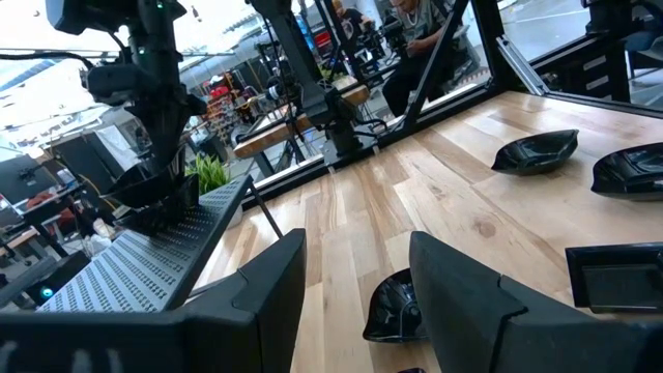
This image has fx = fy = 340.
Say whether I should move up or down, in my camera's view, to point at the perforated rack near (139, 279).
Down.
Tell me whether the jaws would still fall short of the glossy black rounded plate near (530, 156) once pushed 60cm along their axis. Reply YES or NO.
NO.
Left or right: where is the perforated rack relative to the jaws?
Left.
How much approach distance remains between the fingertips and the perforated rack, in cm?
Approximately 17.7cm.
For alignment with the glossy black rounded plate near (530, 156), is a left correction of the hand required? Reply YES or NO.
NO.
